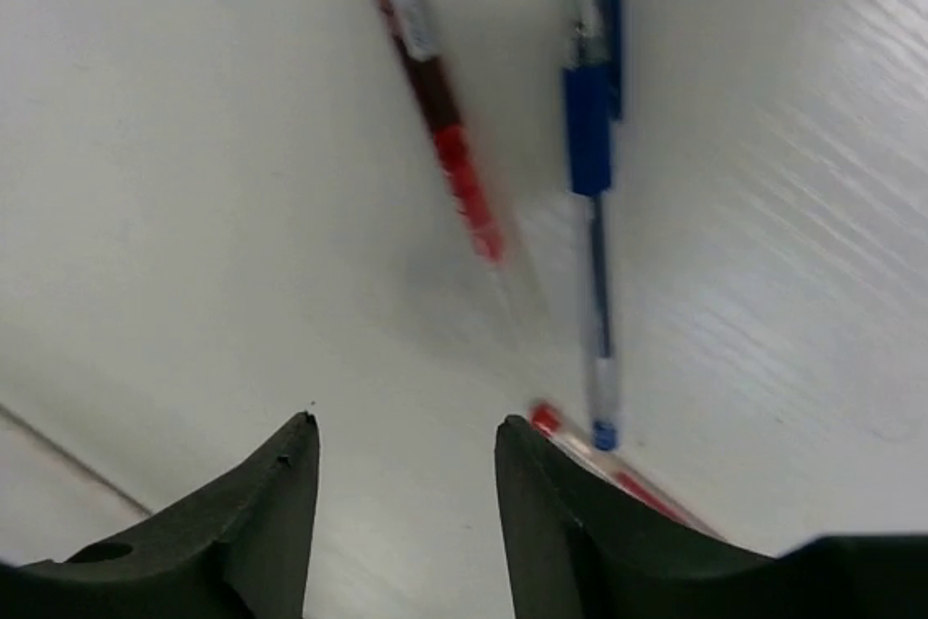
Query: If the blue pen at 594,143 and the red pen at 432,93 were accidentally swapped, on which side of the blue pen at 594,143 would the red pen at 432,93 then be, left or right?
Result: Right.
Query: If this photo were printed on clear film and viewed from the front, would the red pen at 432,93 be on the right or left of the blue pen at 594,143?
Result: Left.
